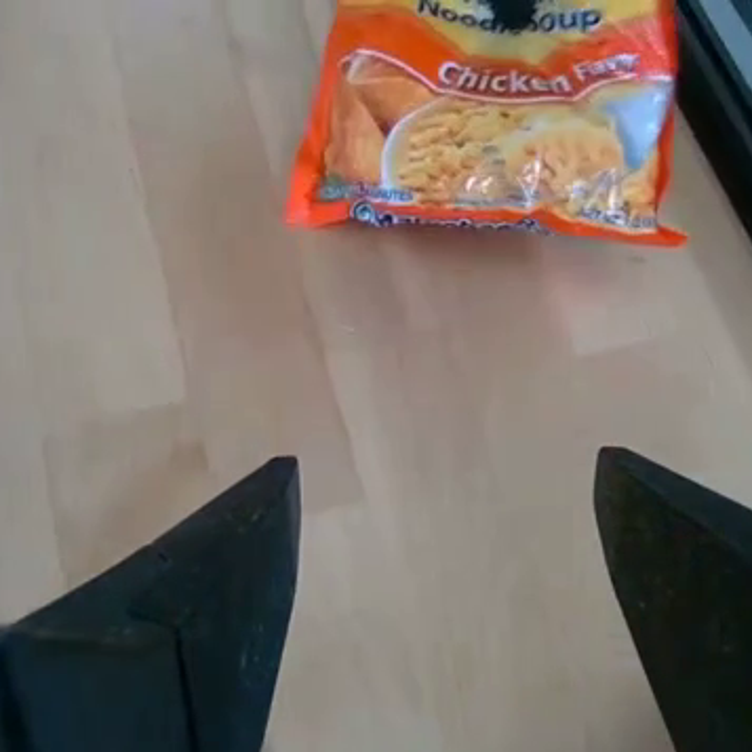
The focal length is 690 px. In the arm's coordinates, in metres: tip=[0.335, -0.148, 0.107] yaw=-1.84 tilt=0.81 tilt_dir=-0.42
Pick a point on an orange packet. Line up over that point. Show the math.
Orange packet: at (487, 127)
Where the gripper would land: (346, 594)
Error right in the picture ≈ 0.041 m
Error up in the picture ≈ 0.151 m
Picture right, in the arm's axes = (cos(yaw), sin(yaw)) = (cos(-1.84), sin(-1.84)) = (-0.266, -0.964)
Picture up, in the arm's axes = (-sin(yaw), cos(yaw)) = (0.964, -0.266)
Move = error right · picture right + error up · picture up = 0.041 · (-0.266, -0.964) + 0.151 · (0.964, -0.266) = (0.135, -0.080) m
New position = tip + move = (0.335, -0.148) + (0.135, -0.080) = (0.470, -0.228) m
Length of the move = √(0.135² + (-0.080)²) = 0.157 m
Already lined up (within 0.02 m)? 0.157 ≥ 0.02, so no
